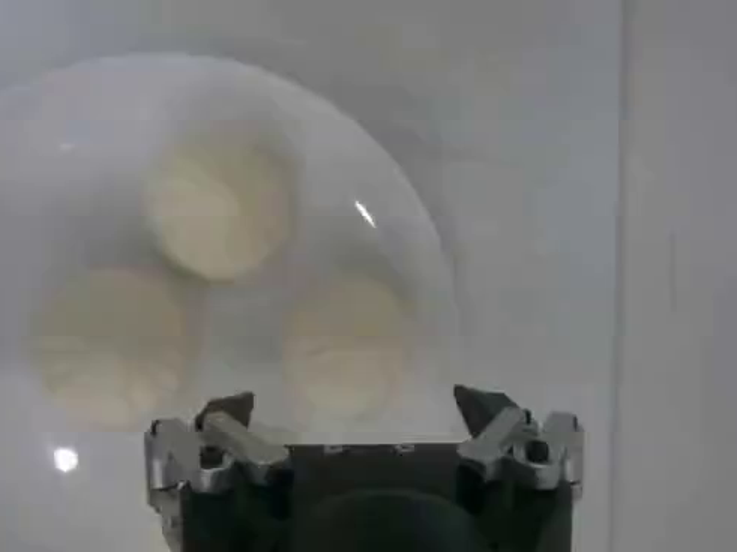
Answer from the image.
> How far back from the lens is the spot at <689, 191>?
I'd say 0.402 meters.
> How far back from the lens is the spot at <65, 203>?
I'd say 0.245 meters.
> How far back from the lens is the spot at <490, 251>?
I'd say 0.350 meters.
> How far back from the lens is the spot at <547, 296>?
I'd say 0.366 meters.
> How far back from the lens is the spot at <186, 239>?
I'd say 0.269 meters.
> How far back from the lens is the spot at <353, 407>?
I'd say 0.300 meters.
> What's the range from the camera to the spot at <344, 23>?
Looks like 0.321 meters.
